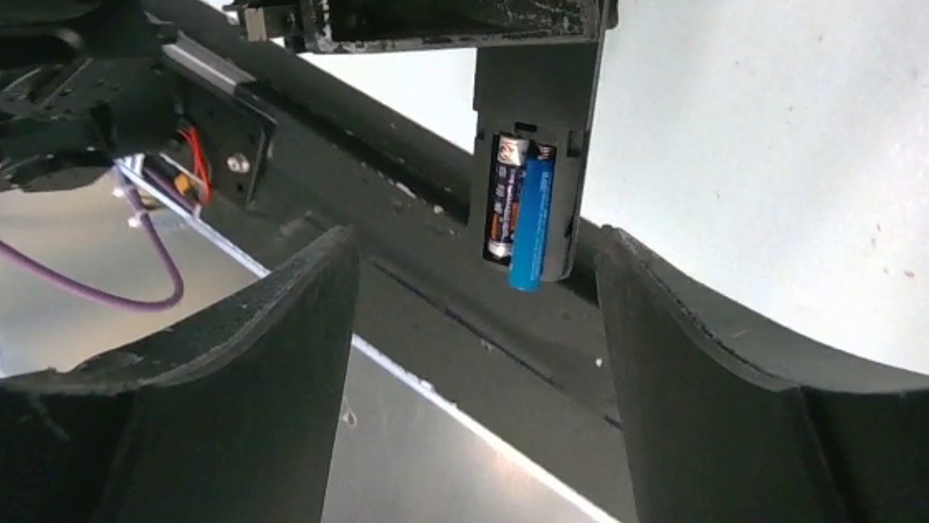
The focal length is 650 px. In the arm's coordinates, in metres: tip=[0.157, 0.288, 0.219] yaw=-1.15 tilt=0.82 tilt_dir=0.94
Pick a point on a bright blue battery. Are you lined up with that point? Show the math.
Bright blue battery: pixel (534, 209)
Going straight down, the gripper lands at: (575, 184)
Error right in the picture ≈ -0.012 m
Error up in the picture ≈ -0.008 m
Picture right, in the arm's axes = (cos(yaw), sin(yaw)) = (cos(-1.15), sin(-1.15)) = (0.408, -0.913)
Picture up, in the arm's axes = (-sin(yaw), cos(yaw)) = (0.913, 0.408)
Move = error right * picture right + error up * picture up = -0.012 * (0.408, -0.913) + (-0.008) * (0.913, 0.408) = (-0.012, 0.008) m
Target = tip + move = (0.157, 0.288) + (-0.012, 0.008) = (0.145, 0.296) m
Distance to move = sqrt((-0.012)^2 + 0.008^2) = 0.014 m
Lined up (within 0.02 m)? 0.014 < 0.02, so yes
